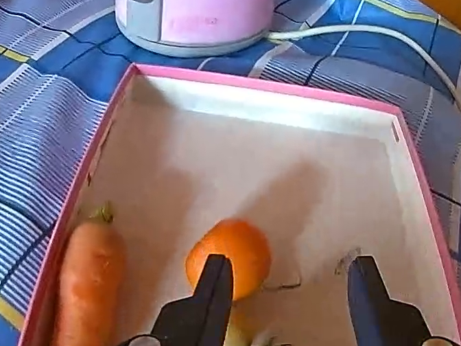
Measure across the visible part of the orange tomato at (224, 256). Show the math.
Physical size ≈ 3.2 cm
Opposite edges: (203, 236), (257, 288)
Size in pixels = √((257 - 203)² + (288 - 236)²) = 75 px
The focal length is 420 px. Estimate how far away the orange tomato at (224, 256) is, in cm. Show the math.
Distance from the camera = focal length · physical size / size in pixels = 420 · 3.2 / 75 = 17.9 cm
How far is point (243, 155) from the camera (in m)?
0.257
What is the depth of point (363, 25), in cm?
40.3
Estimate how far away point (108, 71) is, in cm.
29.0
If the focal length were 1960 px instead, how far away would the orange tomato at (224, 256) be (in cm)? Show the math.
Distance from the camera = focal length · physical size / size in pixels = 1960 · 3.2 / 75 = 83.6 cm
